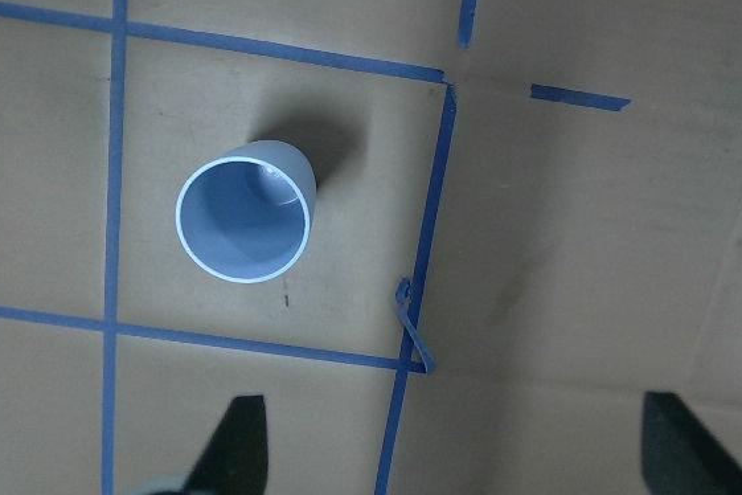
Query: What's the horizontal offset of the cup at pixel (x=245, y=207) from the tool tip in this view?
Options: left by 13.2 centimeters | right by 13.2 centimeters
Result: left by 13.2 centimeters
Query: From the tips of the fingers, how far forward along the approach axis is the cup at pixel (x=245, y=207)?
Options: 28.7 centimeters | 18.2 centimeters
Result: 28.7 centimeters
